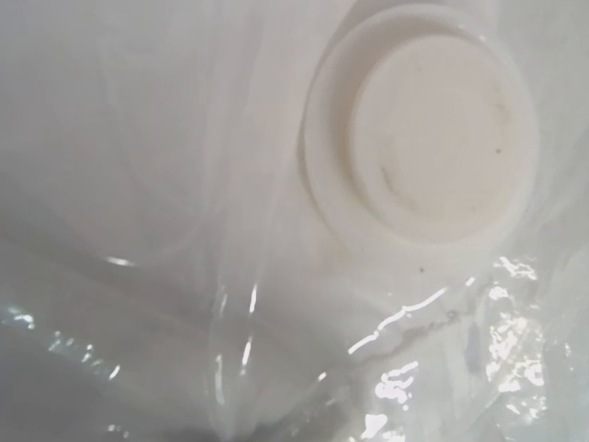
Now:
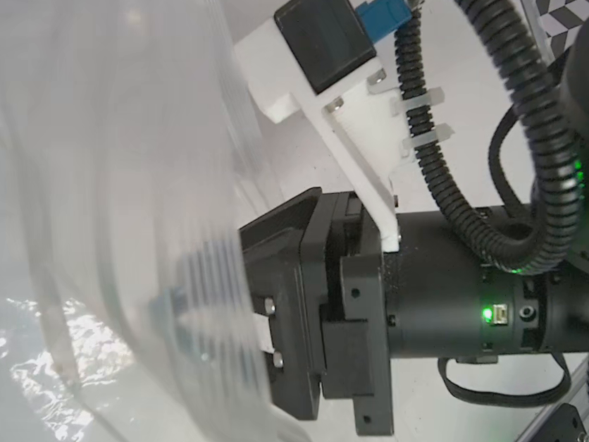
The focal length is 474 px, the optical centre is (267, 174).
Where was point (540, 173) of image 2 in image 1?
moved
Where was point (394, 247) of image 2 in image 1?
moved
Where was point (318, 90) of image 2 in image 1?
moved
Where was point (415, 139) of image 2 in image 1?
moved
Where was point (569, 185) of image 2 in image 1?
moved
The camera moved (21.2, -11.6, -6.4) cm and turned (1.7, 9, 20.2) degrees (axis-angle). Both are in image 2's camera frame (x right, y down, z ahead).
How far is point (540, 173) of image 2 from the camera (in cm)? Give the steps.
Match in image 1: it moved, so can't triangulate
Depth: about 12.4 cm
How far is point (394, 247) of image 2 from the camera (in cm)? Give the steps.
Match in image 1: it moved, so can't triangulate
Depth: about 17.4 cm
